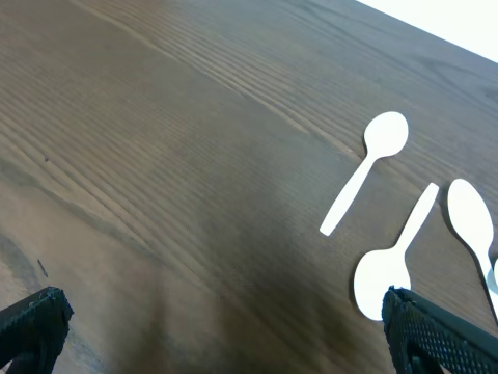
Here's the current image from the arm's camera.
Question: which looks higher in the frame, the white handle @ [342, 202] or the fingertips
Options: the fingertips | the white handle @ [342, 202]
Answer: the white handle @ [342, 202]

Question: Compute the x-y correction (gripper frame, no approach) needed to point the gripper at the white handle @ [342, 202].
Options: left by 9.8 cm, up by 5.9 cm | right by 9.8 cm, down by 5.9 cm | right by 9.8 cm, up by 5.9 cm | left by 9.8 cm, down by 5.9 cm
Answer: right by 9.8 cm, down by 5.9 cm

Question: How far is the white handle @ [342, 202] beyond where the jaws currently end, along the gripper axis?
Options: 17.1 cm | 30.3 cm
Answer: 17.1 cm

